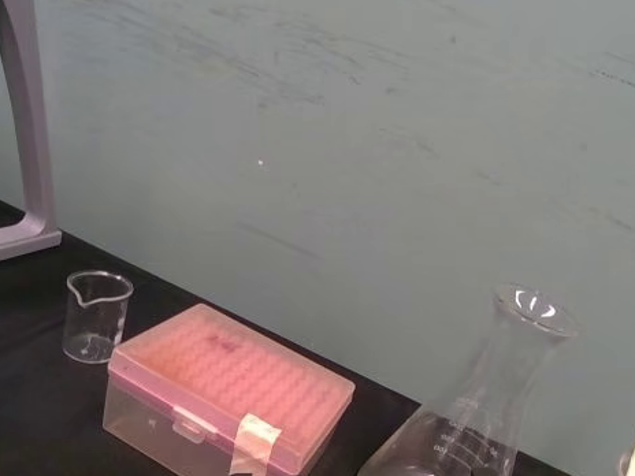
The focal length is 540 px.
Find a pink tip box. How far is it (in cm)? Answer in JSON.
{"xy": [189, 382], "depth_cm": 28.4}
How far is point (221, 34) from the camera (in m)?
0.649
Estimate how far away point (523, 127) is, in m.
0.575
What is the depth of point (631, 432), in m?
0.640
